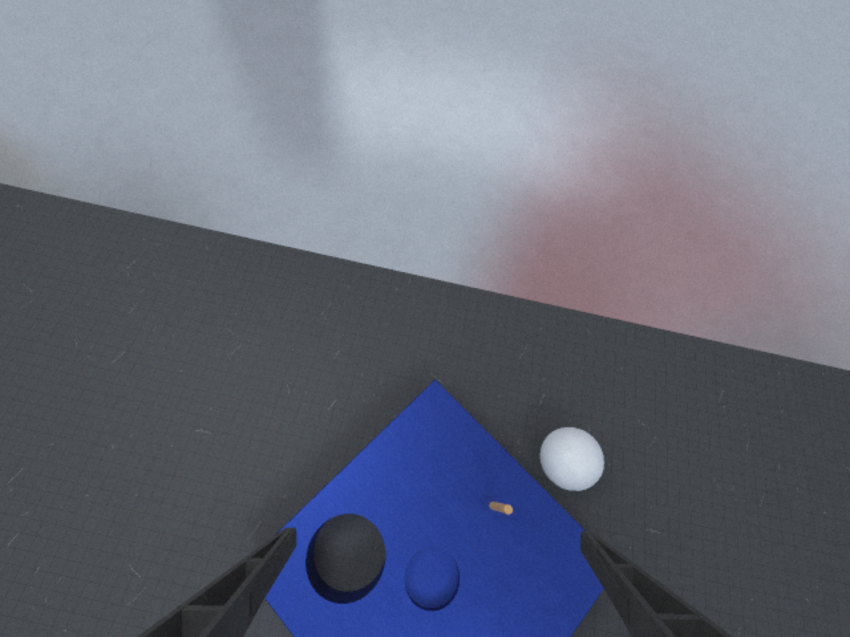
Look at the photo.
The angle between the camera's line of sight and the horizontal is 68 deg.
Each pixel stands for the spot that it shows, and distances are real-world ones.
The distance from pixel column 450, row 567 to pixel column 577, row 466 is 9.7 cm.
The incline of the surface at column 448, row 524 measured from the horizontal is 0 deg.
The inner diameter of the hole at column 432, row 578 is 3.2 cm.
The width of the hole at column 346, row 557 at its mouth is 4.5 cm.
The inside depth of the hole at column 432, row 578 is 0.6 cm.
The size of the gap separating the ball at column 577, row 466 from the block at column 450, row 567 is 0.9 cm.
